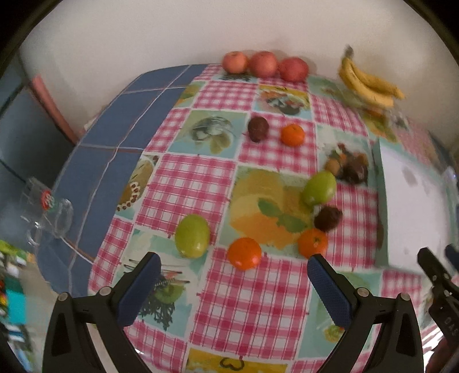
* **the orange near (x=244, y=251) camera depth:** 17.5 cm
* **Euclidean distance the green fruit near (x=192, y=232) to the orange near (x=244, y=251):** 5.8 cm
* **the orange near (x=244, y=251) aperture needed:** 3.6 cm
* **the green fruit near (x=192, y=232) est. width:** 3.8 cm
